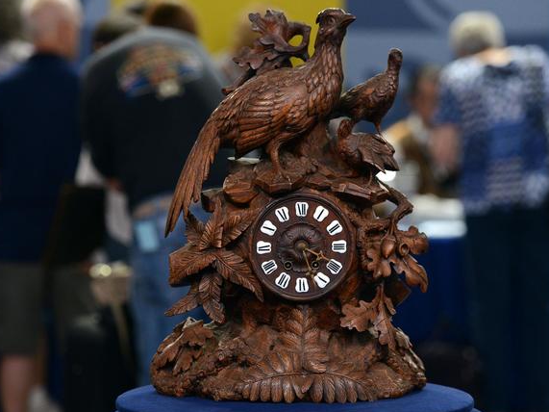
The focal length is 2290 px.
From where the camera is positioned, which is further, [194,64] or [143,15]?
[143,15]

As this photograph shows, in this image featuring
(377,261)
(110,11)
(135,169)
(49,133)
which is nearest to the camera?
(377,261)

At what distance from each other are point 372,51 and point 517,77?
3.61 metres

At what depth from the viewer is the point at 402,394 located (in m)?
4.69

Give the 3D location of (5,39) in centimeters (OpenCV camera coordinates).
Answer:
(-124, -76, 1055)

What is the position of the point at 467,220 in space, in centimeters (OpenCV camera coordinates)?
(86, 7, 1017)

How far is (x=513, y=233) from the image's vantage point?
10.1 m

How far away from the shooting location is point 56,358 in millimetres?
10950

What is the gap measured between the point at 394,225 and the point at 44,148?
16.1ft

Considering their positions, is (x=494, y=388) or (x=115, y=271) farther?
(x=494, y=388)

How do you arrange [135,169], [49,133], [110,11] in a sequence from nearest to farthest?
[135,169] < [49,133] < [110,11]

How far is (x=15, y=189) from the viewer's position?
9566 millimetres

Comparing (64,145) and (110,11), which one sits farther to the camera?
(110,11)

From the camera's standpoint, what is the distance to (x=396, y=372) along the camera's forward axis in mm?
4754

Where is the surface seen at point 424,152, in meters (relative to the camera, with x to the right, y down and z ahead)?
(0.84, -0.30, 12.78)

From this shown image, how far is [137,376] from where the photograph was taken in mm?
7887

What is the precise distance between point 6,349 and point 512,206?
229cm

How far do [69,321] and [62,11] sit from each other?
131 centimetres

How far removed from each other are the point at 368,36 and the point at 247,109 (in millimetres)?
8857

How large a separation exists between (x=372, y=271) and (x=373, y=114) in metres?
0.38

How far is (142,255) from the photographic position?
752 cm

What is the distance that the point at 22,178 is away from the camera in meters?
9.58

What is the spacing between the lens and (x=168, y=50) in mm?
7651
